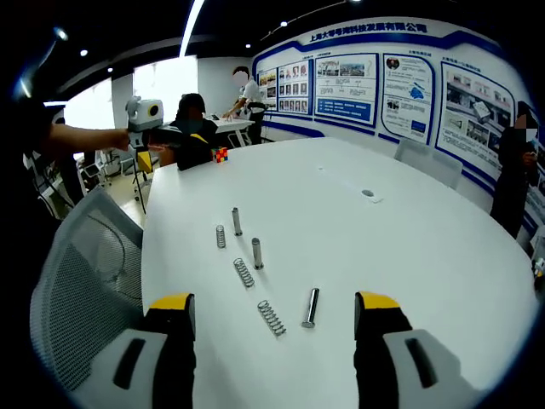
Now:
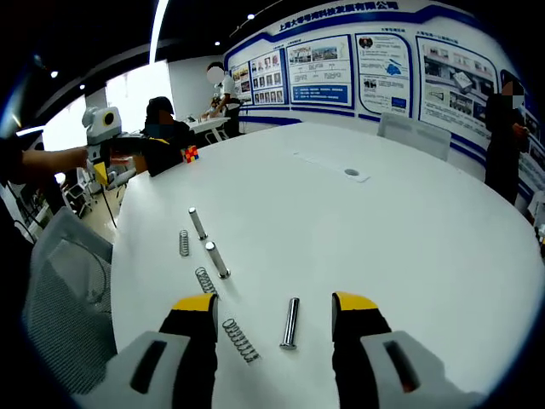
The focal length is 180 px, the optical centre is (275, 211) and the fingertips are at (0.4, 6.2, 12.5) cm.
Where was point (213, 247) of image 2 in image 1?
[257, 242]
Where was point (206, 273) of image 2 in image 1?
[243, 263]
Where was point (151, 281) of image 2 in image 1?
[187, 267]
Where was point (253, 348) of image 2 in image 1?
[281, 324]
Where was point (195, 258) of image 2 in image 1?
[231, 250]
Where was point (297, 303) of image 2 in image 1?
[317, 292]
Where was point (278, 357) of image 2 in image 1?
[300, 333]
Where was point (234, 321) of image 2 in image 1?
[267, 302]
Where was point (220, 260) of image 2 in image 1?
[259, 253]
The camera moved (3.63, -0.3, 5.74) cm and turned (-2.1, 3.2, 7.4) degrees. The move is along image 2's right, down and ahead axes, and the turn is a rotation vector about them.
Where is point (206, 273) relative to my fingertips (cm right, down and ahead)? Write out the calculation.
Match in image 1: (243, 263)
Lens distortion: too large to triangulate
Depth by eye: about 21.7 cm
Right of the camera: about -9.2 cm
Down from the camera: about 8.2 cm
From the fingertips = (right, down, depth) - fingertips = (-9.2, 8.2, 21.7) - (0.4, 6.2, 12.5) = (-9.6, 2.0, 9.2) cm
Between the fingers? no
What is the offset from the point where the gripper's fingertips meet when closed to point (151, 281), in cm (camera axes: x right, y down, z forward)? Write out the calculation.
Match in image 1: (187, 267)
Lens distortion: too large to triangulate
Depth by eye: about 21.1 cm
Right of the camera: about -18.9 cm
Down from the camera: about 10.8 cm
From the fingertips = (right, down, depth) - fingertips = (-18.9, 10.8, 21.1) - (0.4, 6.2, 12.5) = (-19.3, 4.6, 8.6) cm
Between the fingers? no
